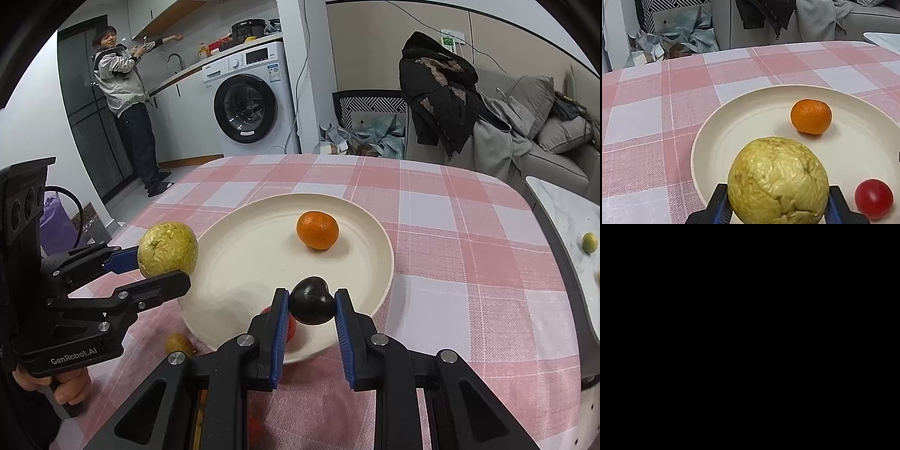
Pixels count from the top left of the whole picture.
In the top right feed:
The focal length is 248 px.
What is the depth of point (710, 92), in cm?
30.5
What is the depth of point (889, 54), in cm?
45.4
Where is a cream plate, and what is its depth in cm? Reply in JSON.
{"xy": [740, 136], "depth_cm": 23.5}
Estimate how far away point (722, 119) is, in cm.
23.1
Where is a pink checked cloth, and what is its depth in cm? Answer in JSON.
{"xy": [623, 136], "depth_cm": 23.3}
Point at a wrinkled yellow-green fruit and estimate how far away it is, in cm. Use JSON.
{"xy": [778, 186], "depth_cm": 8.9}
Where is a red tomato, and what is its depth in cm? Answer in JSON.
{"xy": [873, 198], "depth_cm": 16.2}
